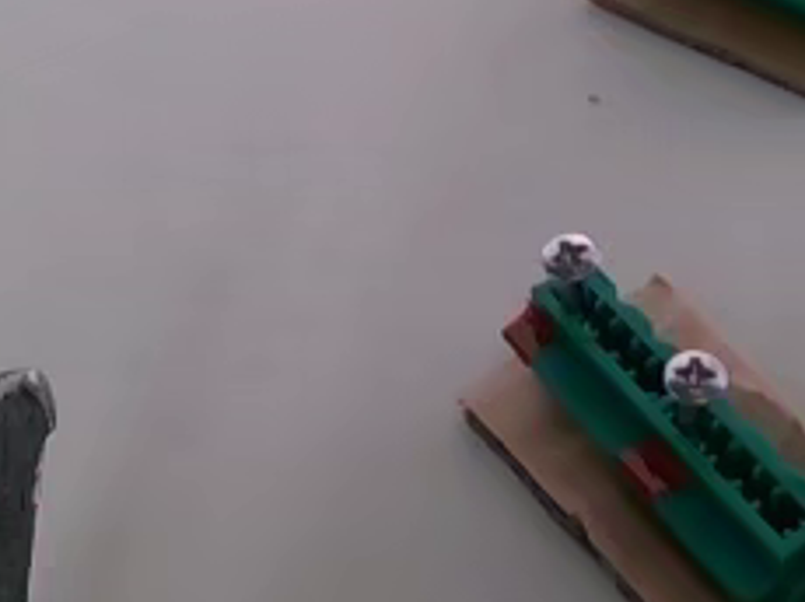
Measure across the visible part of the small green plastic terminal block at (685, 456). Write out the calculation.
True span ≈ 1.4 cm
Opposite edges: (644, 499), (734, 406)
Span in pixels = √((734 − 644)² + (499 − 406)²) = 129 px
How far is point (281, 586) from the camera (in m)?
0.159
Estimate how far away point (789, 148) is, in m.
0.184
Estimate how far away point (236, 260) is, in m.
0.190
